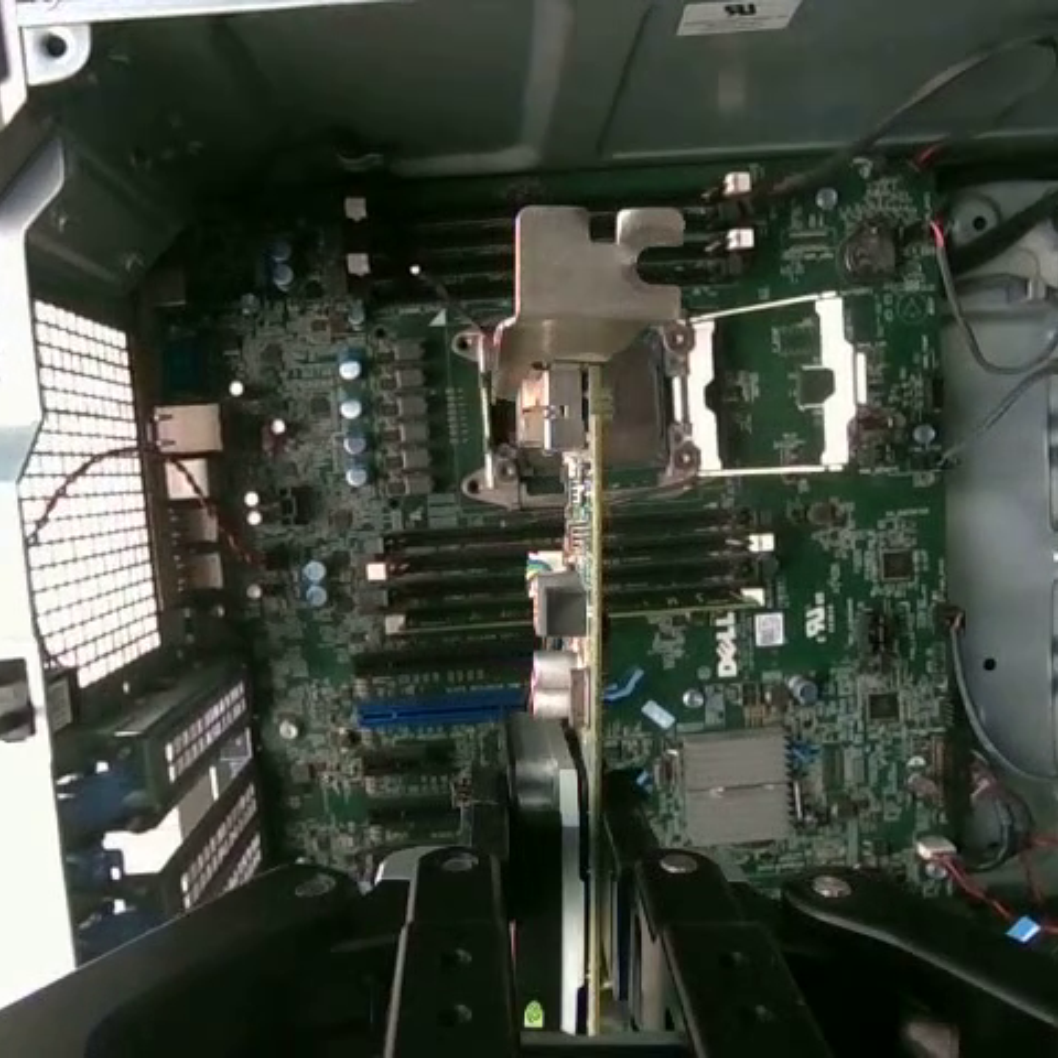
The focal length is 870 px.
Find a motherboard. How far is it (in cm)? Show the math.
Location: (774, 666)
Endpoints: (249, 541), (942, 516)
Span in pixels = sqrt((942 - 249)**2 + (541 - 516)**2) = 693 px
True span ~ 27.9 cm
Distance = focal length * true span / span in pixels = 870 * 27.9 / 693 = 35.0 cm
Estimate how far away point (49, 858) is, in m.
0.203
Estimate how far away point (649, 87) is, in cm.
27.2
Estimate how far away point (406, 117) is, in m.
0.290
